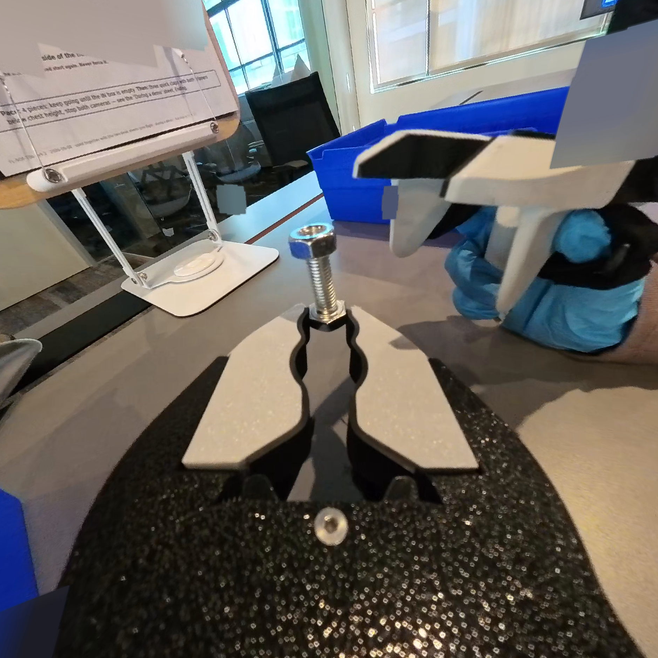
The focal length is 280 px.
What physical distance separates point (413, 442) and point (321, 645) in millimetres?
40

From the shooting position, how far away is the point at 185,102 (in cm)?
34.8

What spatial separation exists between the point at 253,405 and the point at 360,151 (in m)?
0.38

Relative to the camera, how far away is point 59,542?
16.5 cm

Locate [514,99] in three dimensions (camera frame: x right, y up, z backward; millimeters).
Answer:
(254, 313, -389)

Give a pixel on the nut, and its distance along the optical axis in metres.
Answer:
[312,243], 0.098 metres

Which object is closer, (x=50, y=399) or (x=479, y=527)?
(x=479, y=527)

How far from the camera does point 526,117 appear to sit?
15.48 inches

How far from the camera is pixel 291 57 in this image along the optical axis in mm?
3926

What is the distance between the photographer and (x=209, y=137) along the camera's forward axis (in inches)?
14.39

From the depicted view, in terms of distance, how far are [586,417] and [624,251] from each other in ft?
0.34

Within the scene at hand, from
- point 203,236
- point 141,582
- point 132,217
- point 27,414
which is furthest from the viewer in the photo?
point 132,217

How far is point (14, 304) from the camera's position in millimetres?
2723

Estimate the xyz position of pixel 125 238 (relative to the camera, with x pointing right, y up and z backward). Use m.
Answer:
(-2.425, 1.069, -3.376)

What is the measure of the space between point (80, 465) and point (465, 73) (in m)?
4.45

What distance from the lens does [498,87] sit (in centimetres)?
134.7

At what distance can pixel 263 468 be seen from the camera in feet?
0.22

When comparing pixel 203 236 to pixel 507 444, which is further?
pixel 203 236

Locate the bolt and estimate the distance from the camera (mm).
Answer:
[322, 284], 113 mm
